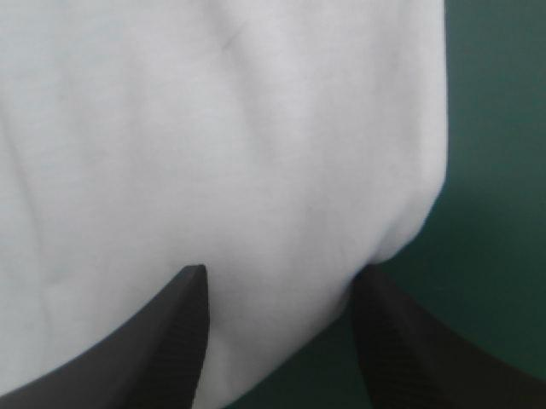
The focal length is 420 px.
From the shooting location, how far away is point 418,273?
4.99 inches

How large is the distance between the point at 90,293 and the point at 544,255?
0.136 metres

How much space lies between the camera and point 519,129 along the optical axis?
11.3cm

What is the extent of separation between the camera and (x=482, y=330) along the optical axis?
5.07 inches

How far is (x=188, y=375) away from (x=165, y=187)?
50mm

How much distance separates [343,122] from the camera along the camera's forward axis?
11.3cm

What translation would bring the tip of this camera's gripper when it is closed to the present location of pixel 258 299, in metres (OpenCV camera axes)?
(-0.006, 0.002, 0.002)

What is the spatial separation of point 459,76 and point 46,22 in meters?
0.113

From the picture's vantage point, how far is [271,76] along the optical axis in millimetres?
110

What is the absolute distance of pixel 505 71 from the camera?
11.0cm

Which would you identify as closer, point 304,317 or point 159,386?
point 159,386

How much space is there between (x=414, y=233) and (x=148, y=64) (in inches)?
3.50

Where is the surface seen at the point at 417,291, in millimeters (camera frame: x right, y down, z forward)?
(44, 32, 128)

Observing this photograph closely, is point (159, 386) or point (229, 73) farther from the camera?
point (229, 73)

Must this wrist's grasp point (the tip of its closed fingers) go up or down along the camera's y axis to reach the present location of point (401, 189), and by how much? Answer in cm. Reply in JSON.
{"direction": "up", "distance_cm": 3.1}

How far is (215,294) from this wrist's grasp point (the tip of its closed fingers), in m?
0.019

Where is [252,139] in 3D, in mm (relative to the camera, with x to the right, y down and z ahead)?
(-5, -12, 114)

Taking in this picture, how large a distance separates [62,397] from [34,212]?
0.084 meters

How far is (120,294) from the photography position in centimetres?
13.2

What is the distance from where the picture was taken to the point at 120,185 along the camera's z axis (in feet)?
0.408

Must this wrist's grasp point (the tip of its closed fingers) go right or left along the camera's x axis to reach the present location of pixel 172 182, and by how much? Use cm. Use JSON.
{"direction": "left", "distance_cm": 3.0}

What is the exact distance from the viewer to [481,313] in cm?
12.8

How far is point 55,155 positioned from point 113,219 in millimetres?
25

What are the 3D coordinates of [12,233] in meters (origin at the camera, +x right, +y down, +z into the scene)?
(-0.082, 0.015, 0.134)

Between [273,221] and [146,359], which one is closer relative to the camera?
[146,359]
